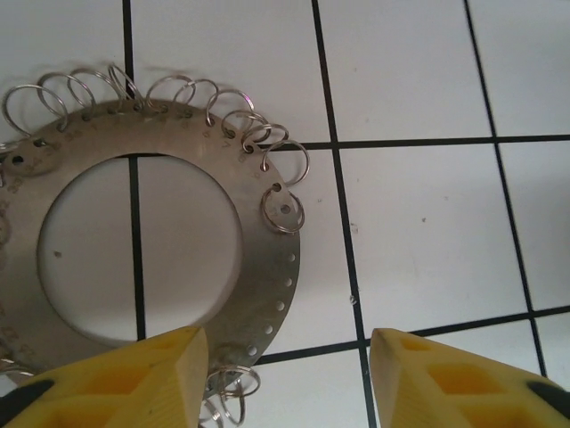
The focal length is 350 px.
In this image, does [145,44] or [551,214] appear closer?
[145,44]

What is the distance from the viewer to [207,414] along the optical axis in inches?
5.95

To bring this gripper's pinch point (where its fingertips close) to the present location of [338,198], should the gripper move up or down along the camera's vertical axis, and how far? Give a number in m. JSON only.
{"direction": "up", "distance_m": 0.043}

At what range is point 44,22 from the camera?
0.166 meters

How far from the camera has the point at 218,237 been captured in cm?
16.5

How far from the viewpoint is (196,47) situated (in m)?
0.179

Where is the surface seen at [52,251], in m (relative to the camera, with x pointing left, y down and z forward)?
(0.099, 0.015, 0.150)

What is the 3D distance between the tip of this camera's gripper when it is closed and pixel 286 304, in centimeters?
7.2

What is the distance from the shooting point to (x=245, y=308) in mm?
161

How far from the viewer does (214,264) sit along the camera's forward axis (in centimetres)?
16.3

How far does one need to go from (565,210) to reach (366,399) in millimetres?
161

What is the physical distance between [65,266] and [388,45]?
0.664ft

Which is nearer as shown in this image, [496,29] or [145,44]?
[145,44]

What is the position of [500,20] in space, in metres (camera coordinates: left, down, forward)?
(-0.138, -0.124, 0.221)

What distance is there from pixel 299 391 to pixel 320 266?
0.058 m

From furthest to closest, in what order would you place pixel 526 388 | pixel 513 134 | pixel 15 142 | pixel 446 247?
pixel 513 134, pixel 446 247, pixel 15 142, pixel 526 388

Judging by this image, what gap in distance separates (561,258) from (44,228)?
0.879ft

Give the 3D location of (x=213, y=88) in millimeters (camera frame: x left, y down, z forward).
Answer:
(35, -64, 177)

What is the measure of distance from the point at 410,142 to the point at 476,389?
14.8 centimetres

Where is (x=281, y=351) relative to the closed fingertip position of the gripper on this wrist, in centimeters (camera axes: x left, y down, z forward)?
(0.2, 2.8, 6.8)

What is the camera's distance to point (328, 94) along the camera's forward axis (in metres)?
0.189

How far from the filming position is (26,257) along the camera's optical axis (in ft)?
0.481

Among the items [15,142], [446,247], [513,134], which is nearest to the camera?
[15,142]

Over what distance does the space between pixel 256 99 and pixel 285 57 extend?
0.030 meters

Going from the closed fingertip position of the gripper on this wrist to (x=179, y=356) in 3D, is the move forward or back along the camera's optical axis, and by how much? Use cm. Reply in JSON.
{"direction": "back", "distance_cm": 2.0}

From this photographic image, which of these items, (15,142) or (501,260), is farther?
(501,260)

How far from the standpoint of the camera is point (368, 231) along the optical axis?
0.590 ft
